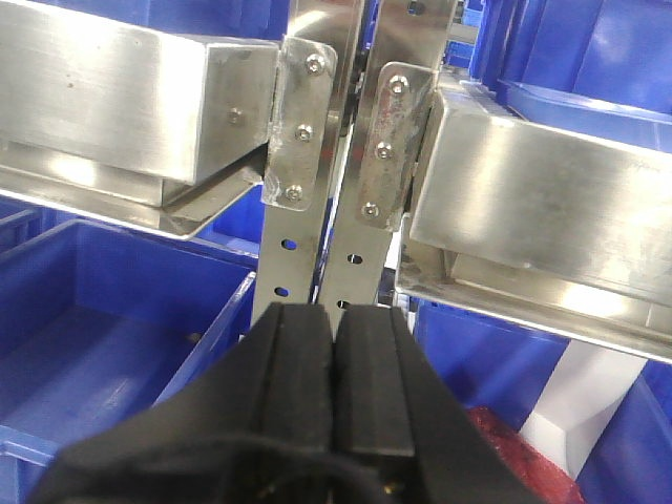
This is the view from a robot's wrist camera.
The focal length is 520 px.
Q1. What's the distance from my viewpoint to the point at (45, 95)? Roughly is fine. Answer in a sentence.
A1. The camera is separated from the point at (45, 95) by 10 in.

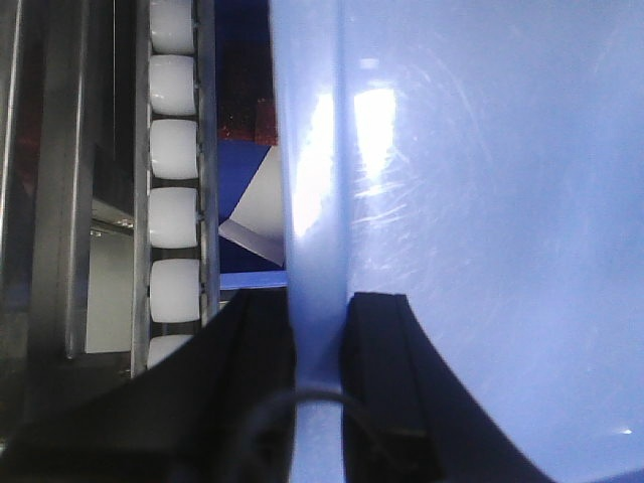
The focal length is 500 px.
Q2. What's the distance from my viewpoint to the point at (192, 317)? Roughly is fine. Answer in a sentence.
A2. The camera is separated from the point at (192, 317) by 10 in.

